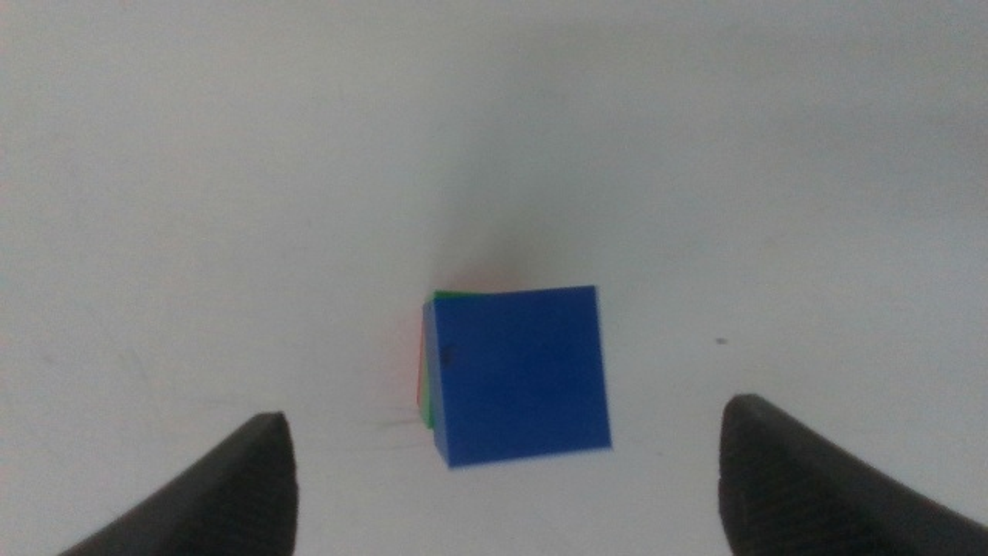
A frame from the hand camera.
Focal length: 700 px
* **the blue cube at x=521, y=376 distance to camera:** 22 centimeters
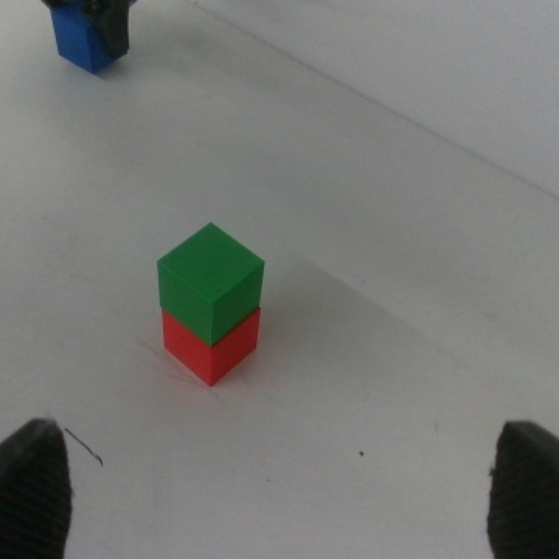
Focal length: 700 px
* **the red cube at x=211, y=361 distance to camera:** 49 centimeters
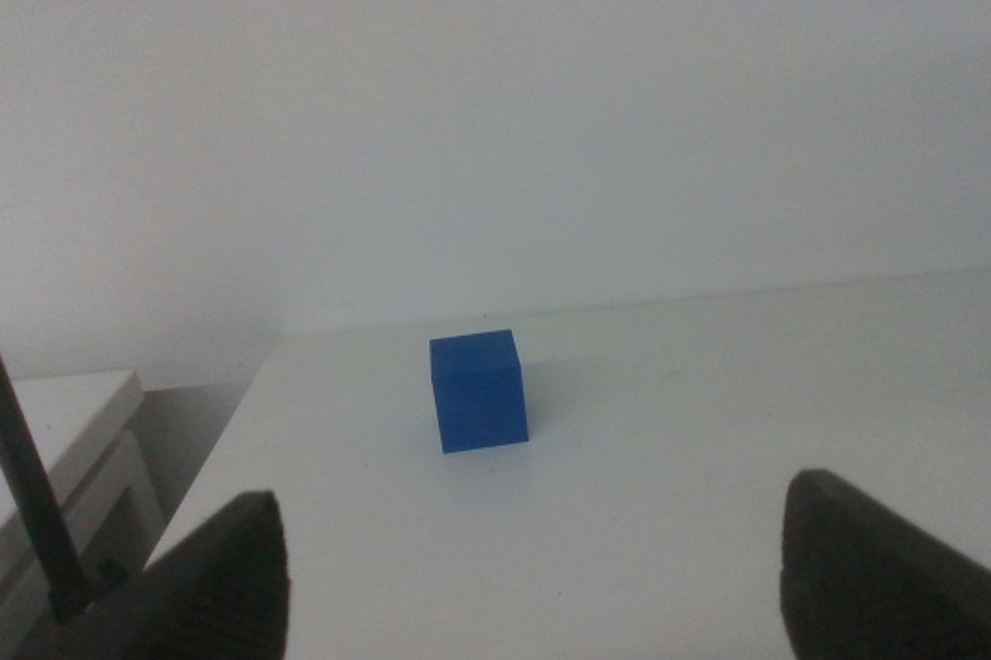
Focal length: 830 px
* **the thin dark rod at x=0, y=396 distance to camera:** 43 centimeters
